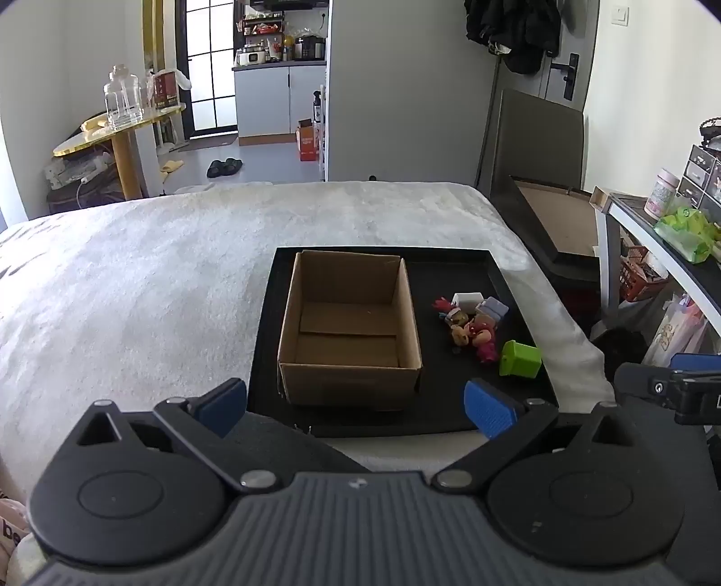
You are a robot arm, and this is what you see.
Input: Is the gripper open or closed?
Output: It is open.
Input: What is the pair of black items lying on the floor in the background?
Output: They are a pair of black shoes or slippers.
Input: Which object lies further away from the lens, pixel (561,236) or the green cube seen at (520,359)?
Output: pixel (561,236)
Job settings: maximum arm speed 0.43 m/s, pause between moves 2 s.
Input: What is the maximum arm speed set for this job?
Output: 0.43 m/s
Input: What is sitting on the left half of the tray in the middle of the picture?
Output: It is an open, empty cardboard box.
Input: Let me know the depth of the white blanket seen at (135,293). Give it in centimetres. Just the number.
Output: 50.6
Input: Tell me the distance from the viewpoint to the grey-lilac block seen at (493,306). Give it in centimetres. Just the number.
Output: 45.9
